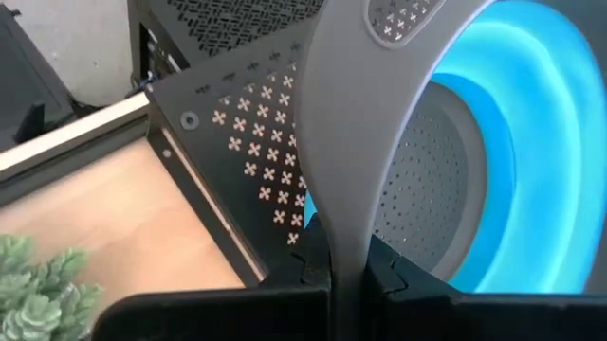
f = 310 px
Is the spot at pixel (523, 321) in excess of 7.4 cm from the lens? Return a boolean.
false
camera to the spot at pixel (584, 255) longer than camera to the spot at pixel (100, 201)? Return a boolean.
false
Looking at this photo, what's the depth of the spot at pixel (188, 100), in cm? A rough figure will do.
Roughly 15 cm from the viewpoint.
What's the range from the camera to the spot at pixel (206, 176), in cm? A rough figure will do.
It's about 16 cm away.
